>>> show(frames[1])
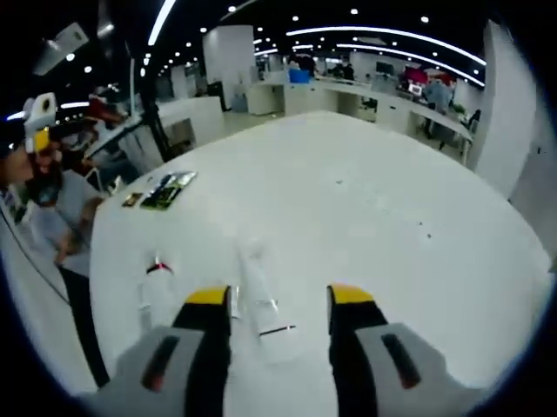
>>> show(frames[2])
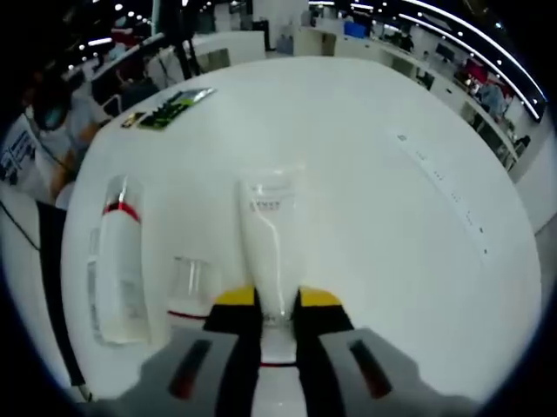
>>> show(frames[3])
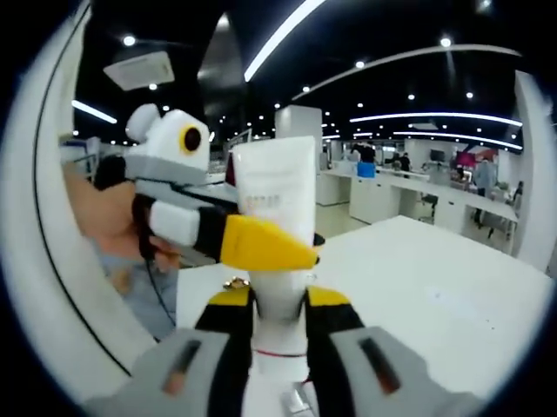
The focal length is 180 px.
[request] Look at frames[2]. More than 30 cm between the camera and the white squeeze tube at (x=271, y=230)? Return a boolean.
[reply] False
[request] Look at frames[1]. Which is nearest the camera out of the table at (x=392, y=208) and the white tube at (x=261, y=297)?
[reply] white tube
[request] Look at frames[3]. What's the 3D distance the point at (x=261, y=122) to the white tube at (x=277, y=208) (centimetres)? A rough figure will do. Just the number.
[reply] 572
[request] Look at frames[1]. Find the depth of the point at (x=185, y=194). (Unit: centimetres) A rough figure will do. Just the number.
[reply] 39
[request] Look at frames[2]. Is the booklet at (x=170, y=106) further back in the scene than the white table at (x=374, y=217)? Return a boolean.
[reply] True
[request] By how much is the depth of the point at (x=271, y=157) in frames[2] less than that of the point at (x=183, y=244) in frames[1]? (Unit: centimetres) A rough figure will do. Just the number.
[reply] 8
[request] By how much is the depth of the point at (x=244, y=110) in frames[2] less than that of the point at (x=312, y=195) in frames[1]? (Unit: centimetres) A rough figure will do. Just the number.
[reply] 11
